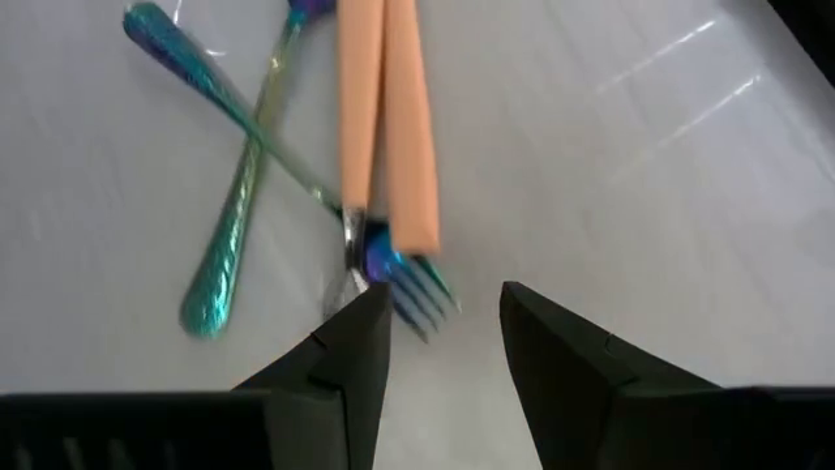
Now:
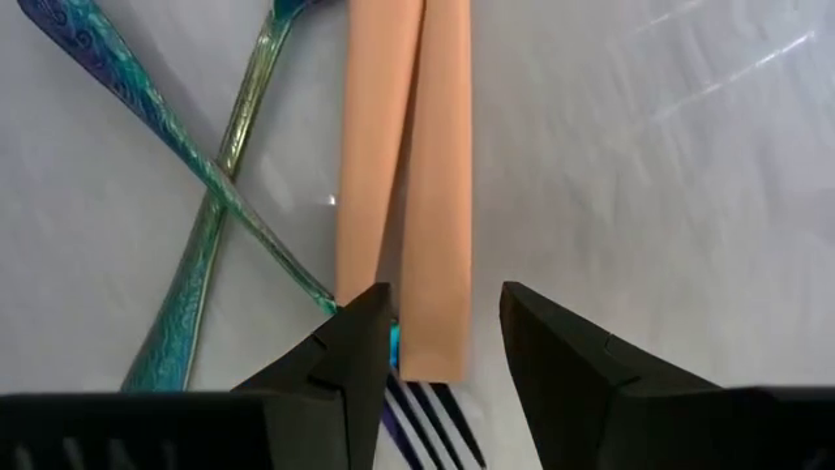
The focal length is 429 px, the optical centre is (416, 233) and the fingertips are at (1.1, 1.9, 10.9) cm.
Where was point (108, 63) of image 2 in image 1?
[178, 60]
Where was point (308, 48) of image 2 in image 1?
[314, 41]
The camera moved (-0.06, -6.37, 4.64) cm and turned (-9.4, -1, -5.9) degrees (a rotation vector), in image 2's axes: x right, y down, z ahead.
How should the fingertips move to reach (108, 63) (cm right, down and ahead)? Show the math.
In image 1: (178, 60)
Lens distortion: small
With the camera's turn undone = (178, 60) rotated by (9.4, 1, 5.9) degrees = (191, -52)
Parallax in y = -52 − 63 = -115 px
Pixels from centre = -52 − 233 = -285 px
Depth = (focal length × move down − pixels from centre × move ahead) / parallax = (429 × (-6.37) − (-285) × 4.64) / (-115) = (-2732.73 − (-1322.4)) / (-115) = -1410.33 / (-115) = 12.3 cm
Right of the camera = (x − centre x) × depth / focal length = (108 − 416) × 12.3 / 429 = -8.8 cm
Down from the camera = (y − centre y) × depth / focal length = (63 − 233) × 12.3 / 429 = -4.9 cm
Offset = (right, down, depth) − fingertips = (-8.8, -4.9, 12.3) − (1.1, 1.9, 10.9) = (-9.9, -6.8, 1.4) cm
Between the fingers? no
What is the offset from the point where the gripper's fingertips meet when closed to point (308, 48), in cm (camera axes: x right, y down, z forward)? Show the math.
In image 1: (314, 41)
Lens distortion: small
With the camera's turn undone = (314, 41) rotated by (9.4, 1, 5.9) degrees = (338, -60)
Parallax in y = -60 − 48 = -108 px
Pixels from centre = -60 − 233 = -293 px
Depth = (focal length × move down − pixels from centre × move ahead) / parallax = (429 × (-6.37) − (-293) × 4.64) / (-108) = (-2732.73 − (-1359.52)) / (-108) = -1373.21 / (-108) = 12.7 cm
Right of the camera = (x − centre x) × depth / focal length = (308 − 416) × 12.7 / 429 = -3.2 cm
Down from the camera = (y − centre y) × depth / focal length = (48 − 233) × 12.7 / 429 = -5.5 cm
Offset = (right, down, depth) − fingertips = (-3.2, -5.5, 12.7) − (1.1, 1.9, 10.9) = (-4.3, -7.4, 1.8) cm
Between the fingers? no
